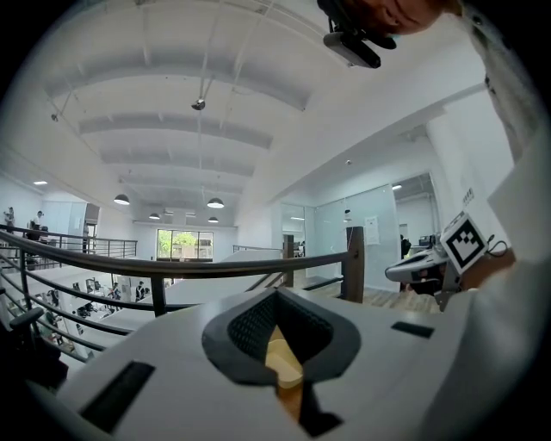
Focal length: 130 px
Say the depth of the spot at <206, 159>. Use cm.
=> The camera is 396.7 cm from the spot at <206, 159>.
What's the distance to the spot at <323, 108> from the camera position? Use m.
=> The spot at <323, 108> sits about 1.663 m away.
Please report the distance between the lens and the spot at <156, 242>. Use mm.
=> About 5635 mm.
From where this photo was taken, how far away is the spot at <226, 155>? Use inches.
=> About 153.5 in from the camera.
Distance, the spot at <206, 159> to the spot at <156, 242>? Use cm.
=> approx 543.5 cm
